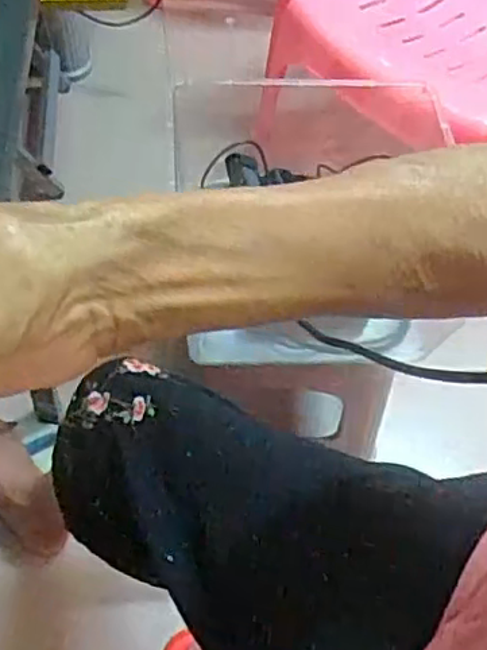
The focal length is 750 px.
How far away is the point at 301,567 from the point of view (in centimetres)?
50.0

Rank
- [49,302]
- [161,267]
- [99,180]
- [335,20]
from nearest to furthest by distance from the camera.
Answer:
1. [49,302]
2. [161,267]
3. [335,20]
4. [99,180]

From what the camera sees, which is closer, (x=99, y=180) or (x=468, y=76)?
(x=468, y=76)

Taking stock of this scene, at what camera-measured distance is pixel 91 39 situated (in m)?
1.351

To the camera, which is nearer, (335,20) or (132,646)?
(132,646)

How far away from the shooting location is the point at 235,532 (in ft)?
1.677

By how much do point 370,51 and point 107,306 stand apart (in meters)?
0.990

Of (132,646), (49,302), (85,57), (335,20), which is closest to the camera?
(49,302)

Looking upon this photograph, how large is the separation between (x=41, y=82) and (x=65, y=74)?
0.050m

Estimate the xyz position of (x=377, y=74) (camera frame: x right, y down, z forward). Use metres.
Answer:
(0.204, -0.382, 1.127)

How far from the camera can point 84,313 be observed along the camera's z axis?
222 millimetres

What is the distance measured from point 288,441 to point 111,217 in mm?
333

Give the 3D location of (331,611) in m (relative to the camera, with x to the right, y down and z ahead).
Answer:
(0.053, 0.175, 0.485)

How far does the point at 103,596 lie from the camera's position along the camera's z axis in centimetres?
96.5

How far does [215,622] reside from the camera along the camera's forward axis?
1.604ft

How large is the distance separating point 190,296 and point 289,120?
1181 millimetres

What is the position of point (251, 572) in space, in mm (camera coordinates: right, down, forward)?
(4, 158, 502)

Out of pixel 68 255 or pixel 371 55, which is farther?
pixel 371 55

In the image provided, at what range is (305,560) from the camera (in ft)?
1.644

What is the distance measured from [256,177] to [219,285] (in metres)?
0.639

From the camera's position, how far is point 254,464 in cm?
52.3

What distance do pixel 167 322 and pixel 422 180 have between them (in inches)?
4.49

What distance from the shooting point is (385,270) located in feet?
0.931
